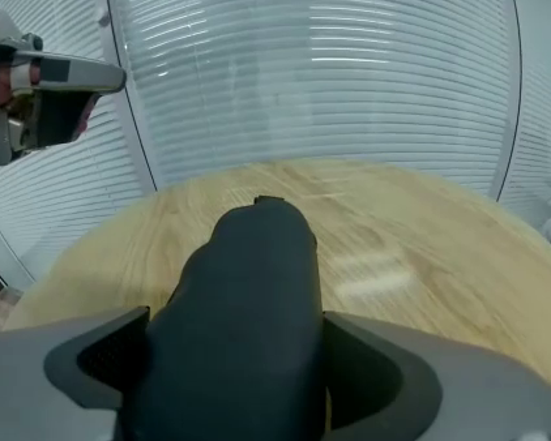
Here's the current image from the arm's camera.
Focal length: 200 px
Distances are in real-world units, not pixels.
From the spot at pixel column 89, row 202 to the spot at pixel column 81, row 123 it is 47.9 centimetres.
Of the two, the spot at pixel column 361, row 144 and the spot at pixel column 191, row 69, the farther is the spot at pixel column 361, row 144.
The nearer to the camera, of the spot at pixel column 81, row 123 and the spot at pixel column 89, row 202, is the spot at pixel column 81, row 123.
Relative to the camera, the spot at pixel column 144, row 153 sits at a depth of 38.0 centimetres.
